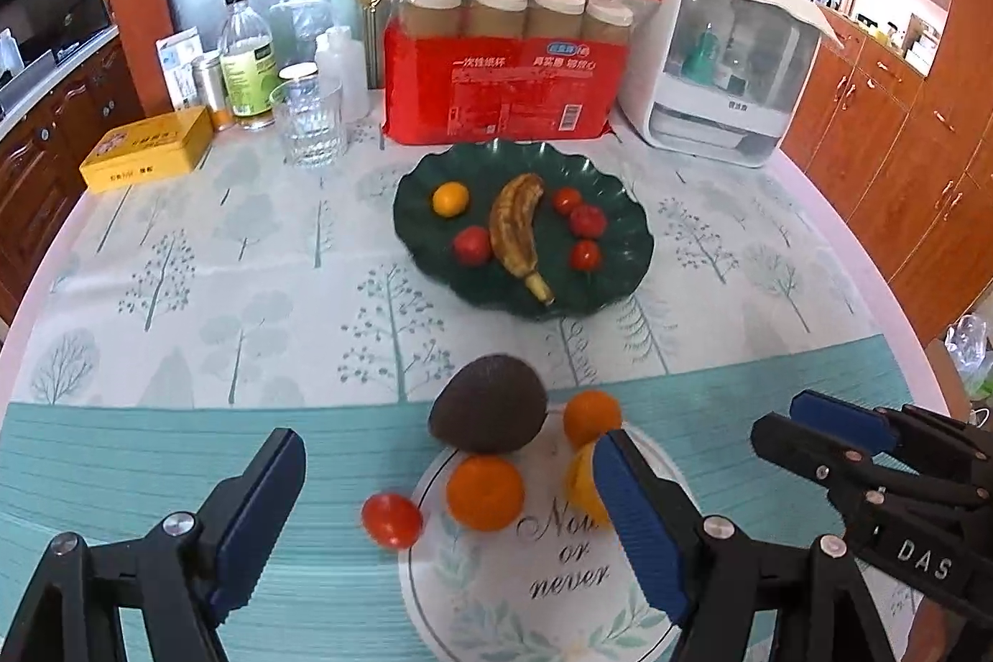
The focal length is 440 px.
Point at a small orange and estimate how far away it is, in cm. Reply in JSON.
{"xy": [483, 489], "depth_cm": 23.3}
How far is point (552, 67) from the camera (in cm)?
41.4
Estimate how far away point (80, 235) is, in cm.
40.5
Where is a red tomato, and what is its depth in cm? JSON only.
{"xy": [392, 522], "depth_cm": 22.9}
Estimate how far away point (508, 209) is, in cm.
35.1
